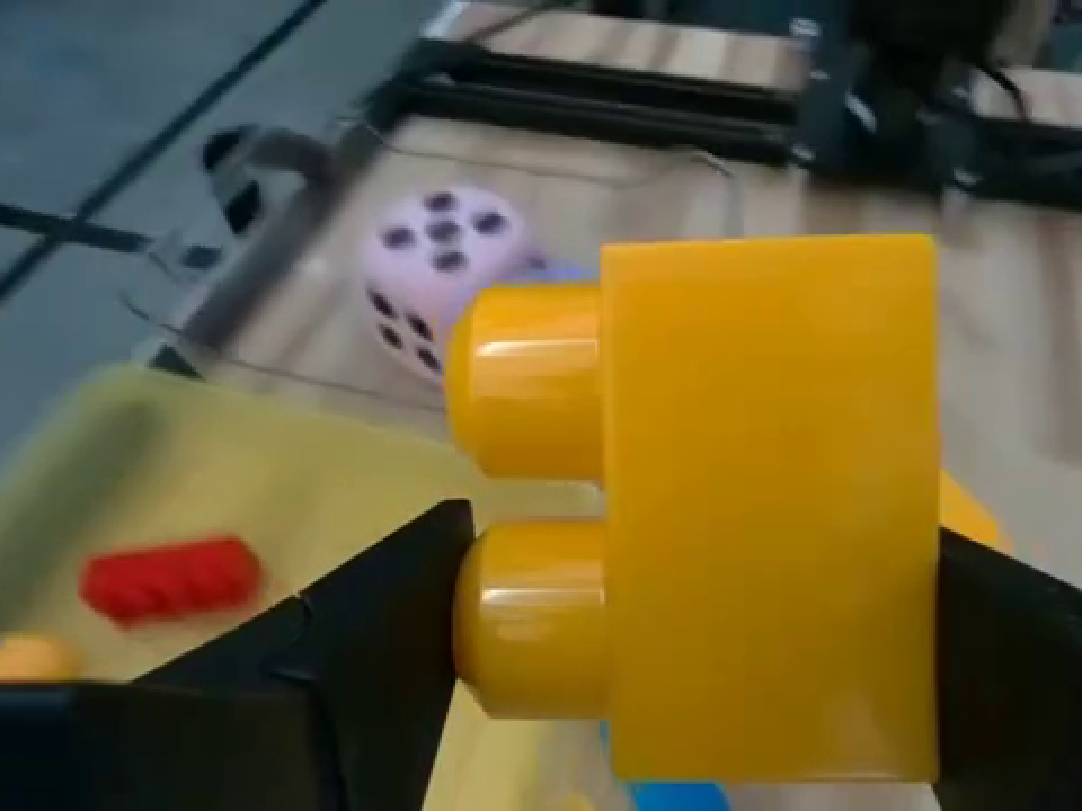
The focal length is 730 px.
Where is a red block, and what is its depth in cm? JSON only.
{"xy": [176, 582], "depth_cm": 30.8}
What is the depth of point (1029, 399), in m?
0.400
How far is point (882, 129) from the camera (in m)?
0.489
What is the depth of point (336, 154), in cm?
50.3
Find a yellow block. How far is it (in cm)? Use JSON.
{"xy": [767, 334], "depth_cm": 8.3}
